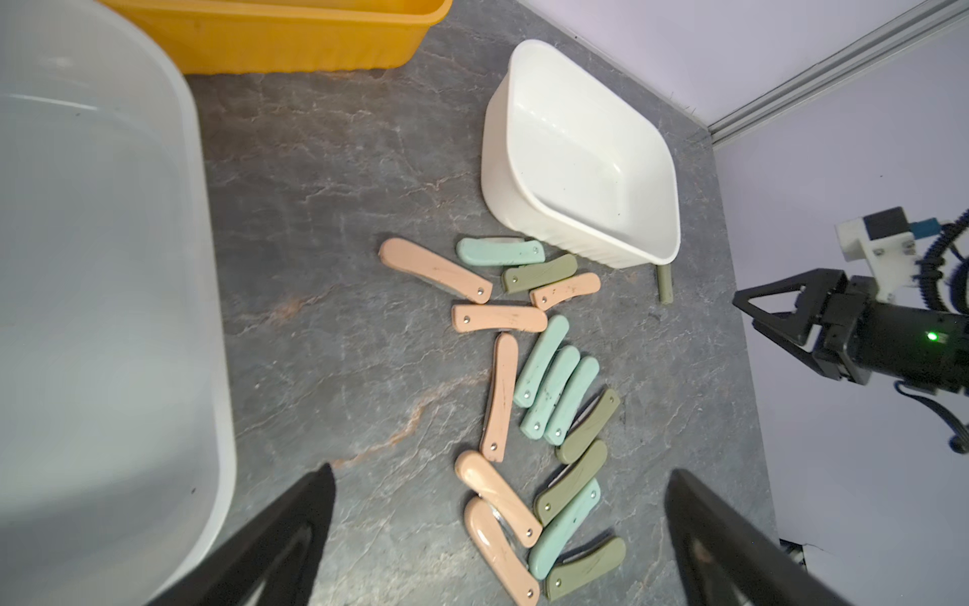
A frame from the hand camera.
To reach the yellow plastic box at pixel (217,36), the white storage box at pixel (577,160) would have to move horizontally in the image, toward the left.
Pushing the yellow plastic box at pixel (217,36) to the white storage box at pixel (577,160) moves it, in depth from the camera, farther
